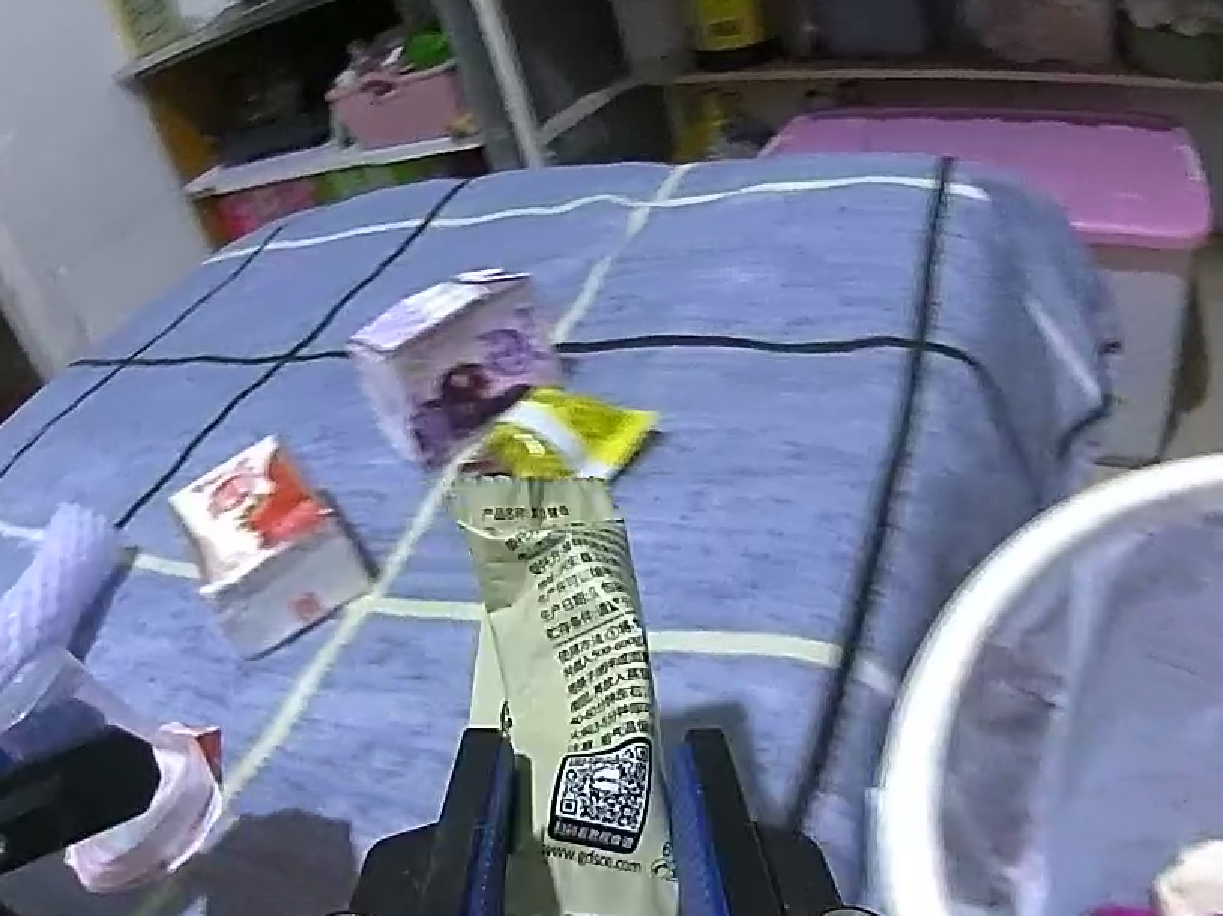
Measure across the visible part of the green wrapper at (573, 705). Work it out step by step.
Actual span ≈ 2.6 cm
Opposite edges: (473, 718), (652, 696)
Span in pixels = sqrt((652 - 473)^2 + (718 - 696)^2) = 180 px
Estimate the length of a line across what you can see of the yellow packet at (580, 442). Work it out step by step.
Actual span ≈ 4.8 cm
Opposite edges: (495, 421), (633, 456)
Span in pixels = sqrt((633 - 495)^2 + (456 - 421)^2) = 142 px
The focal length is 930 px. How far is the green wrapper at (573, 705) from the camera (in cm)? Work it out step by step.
Distance = focal length * actual span / span in pixels = 930 * 2.6 / 180 = 13.4 cm
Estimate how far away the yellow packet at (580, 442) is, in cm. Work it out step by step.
Distance = focal length * actual span / span in pixels = 930 * 4.8 / 142 = 31.4 cm
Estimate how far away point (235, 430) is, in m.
0.430
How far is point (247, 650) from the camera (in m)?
0.296
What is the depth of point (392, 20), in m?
1.205
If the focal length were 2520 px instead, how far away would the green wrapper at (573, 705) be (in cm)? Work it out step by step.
Distance = focal length * actual span / span in pixels = 2520 * 2.6 / 180 = 36.4 cm
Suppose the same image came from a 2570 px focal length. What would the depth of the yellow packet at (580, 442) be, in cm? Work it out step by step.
Distance = focal length * actual span / span in pixels = 2570 * 4.8 / 142 = 86.9 cm
